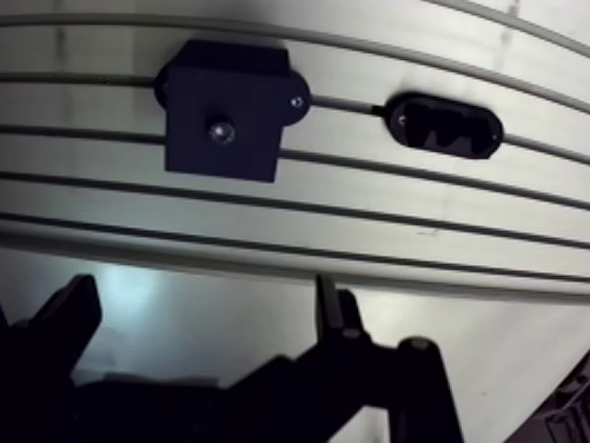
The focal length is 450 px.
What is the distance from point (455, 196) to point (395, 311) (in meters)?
0.14

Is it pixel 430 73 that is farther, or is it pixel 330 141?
pixel 330 141

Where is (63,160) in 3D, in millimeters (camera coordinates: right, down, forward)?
(-206, -55, 361)

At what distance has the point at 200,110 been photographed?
0.883 feet

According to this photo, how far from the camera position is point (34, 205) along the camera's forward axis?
38.7 centimetres

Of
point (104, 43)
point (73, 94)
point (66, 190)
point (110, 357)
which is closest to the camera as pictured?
point (104, 43)

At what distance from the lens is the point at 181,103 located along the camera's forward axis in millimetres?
265

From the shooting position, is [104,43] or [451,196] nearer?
[104,43]

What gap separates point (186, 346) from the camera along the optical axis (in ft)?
1.63

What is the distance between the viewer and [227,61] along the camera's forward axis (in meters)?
0.27

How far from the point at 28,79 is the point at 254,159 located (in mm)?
214

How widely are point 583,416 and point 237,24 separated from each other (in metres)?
2.73

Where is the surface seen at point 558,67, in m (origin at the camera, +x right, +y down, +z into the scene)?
(0.224, -0.131, 0.319)

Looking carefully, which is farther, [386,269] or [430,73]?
[386,269]

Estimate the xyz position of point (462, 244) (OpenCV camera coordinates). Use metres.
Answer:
(0.167, 0.022, 0.430)

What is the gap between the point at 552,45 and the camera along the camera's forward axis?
1.010 ft

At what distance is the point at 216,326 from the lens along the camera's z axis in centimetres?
47.6

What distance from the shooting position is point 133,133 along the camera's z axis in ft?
1.17

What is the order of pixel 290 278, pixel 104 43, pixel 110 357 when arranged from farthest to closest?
1. pixel 110 357
2. pixel 290 278
3. pixel 104 43

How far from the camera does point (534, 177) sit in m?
0.38

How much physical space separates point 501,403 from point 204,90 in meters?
0.62

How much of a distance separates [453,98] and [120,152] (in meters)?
0.28

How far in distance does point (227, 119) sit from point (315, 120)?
3.89 inches
